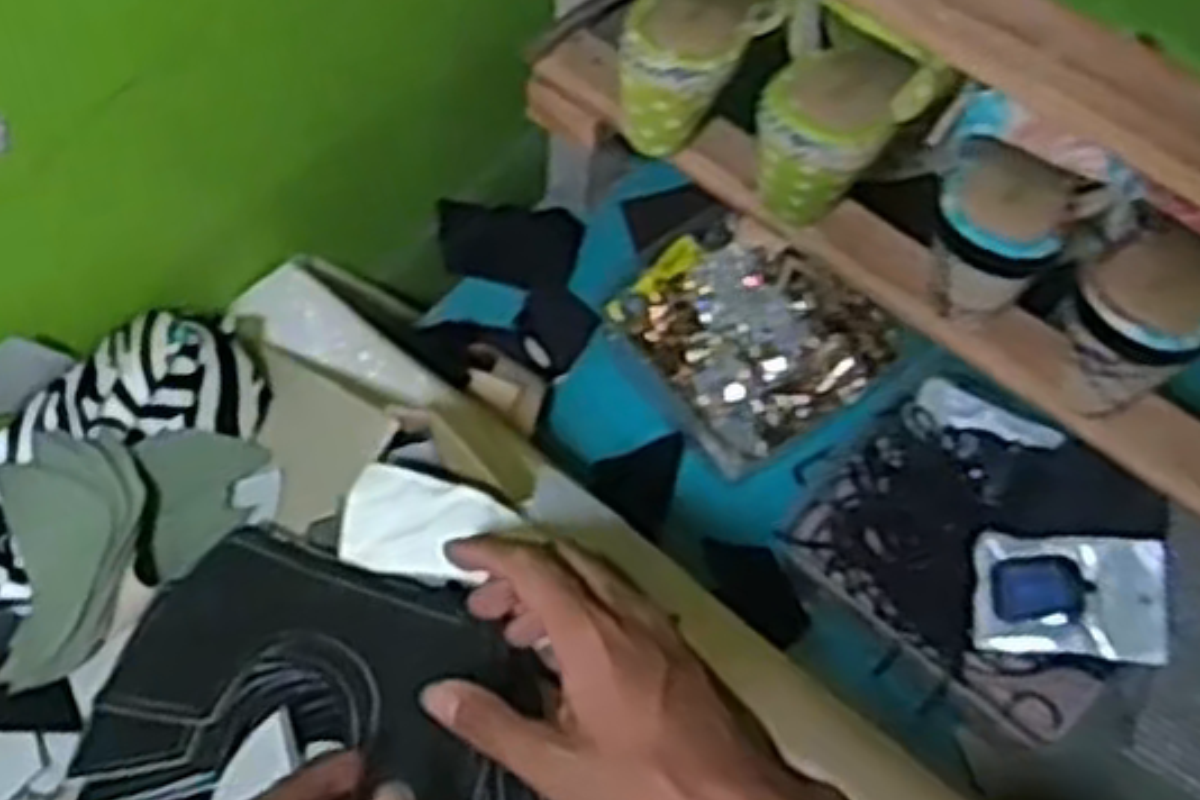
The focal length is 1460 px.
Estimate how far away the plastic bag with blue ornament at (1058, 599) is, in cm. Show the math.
Opposite edges: (972, 595), (1168, 604)
Real span ≈ 11.4 cm
Apparent span = √((1168 − 972)² + (604 − 595)²) = 196 px
Distance = focal length × real span / apparent span = 1460 × 11.4 / 196 = 84.9 cm
